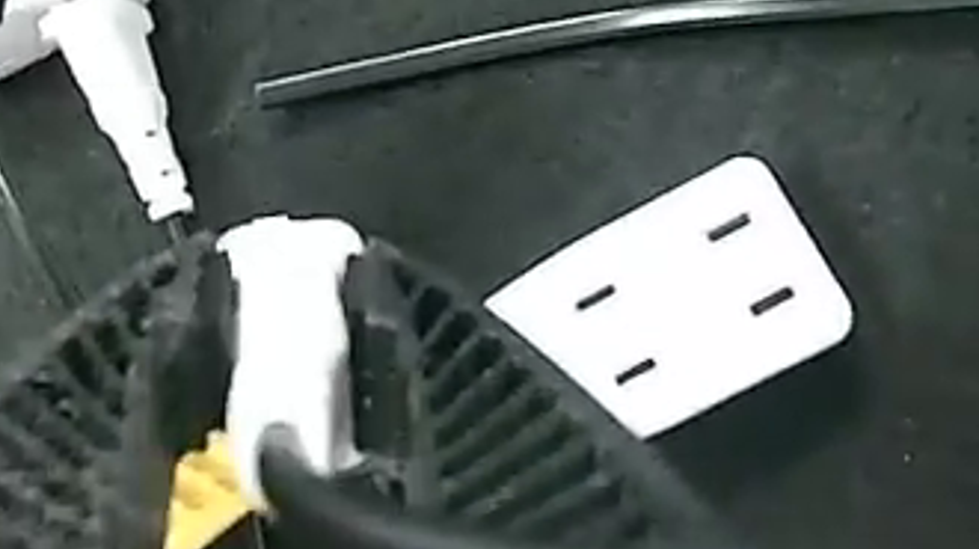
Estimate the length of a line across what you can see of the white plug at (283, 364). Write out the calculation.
Real size ≈ 1.1 cm
Endpoints: (232, 367), (347, 362)
Apparent size = sqrt((347 - 232)^2 + (367 - 362)^2) = 115 px
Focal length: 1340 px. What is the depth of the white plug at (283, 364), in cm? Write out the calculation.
Distance from the camera = focal length * real size / apparent size = 1340 * 1.1 / 115 = 12.8 cm
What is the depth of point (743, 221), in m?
0.191
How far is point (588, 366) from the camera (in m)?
0.191
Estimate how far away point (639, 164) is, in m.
0.219
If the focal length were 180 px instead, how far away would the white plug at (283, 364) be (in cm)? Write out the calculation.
Distance from the camera = focal length * real size / apparent size = 180 * 1.1 / 115 = 1.7 cm
